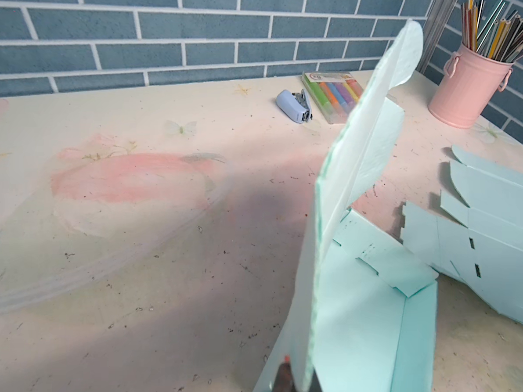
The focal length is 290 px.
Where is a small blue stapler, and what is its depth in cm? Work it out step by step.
Pixel: (292, 102)
Edge pixels: (289, 90), (298, 122)
Span in the image = √((298 - 289)² + (122 - 90)²) = 33 px
Physical span ≈ 5.2 cm
Distance = focal length · physical span / span in the image = 290 · 5.2 / 33 = 45.7 cm
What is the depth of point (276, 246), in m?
0.31
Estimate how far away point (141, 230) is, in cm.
29.4
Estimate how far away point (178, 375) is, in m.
0.22
